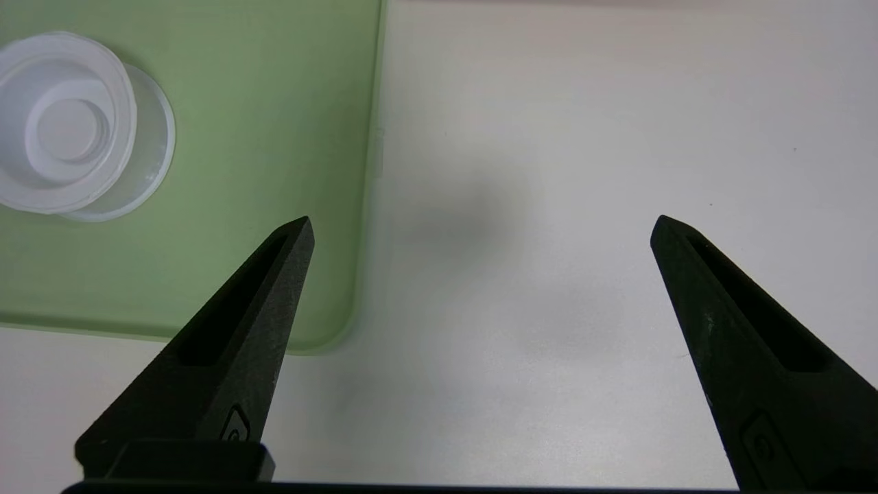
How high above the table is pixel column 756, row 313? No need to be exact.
18cm
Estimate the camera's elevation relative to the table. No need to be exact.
27cm
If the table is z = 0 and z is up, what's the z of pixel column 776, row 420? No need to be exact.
19cm
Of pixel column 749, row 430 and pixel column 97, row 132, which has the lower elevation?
pixel column 97, row 132
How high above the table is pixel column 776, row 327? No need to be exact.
19cm
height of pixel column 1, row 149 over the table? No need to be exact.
3cm
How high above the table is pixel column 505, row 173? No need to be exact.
0cm
